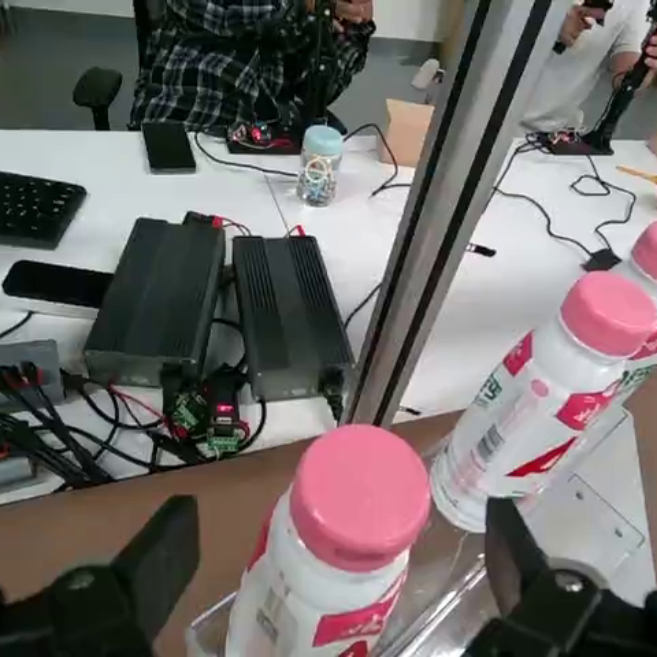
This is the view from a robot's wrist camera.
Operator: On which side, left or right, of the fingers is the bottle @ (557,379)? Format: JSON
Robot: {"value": "right"}
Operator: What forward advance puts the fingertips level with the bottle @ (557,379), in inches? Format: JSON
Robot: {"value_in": 4.1}
